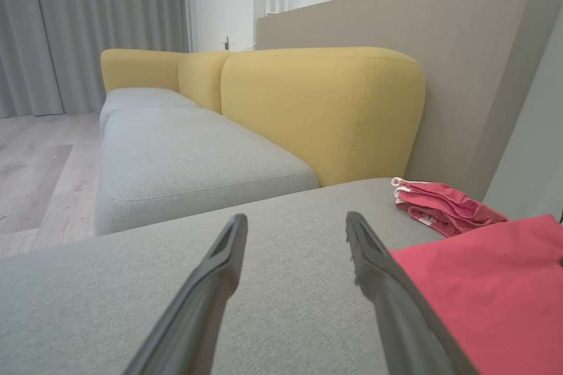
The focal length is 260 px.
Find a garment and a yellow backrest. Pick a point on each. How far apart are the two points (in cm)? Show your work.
Garment: pixel (437, 204), depth ≈ 39.9 cm
Yellow backrest: pixel (330, 100), depth ≈ 73.7 cm
Offset across the image ≈ 31.9 cm
Depth offset = 73.7 − 39.9 = 33.8 cm
Distance = √(offset across the image² + depth offset²) = √(31.9² + 33.8²) = 46.5 cm
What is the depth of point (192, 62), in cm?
189.3
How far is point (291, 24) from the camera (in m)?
1.35
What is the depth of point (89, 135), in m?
2.06
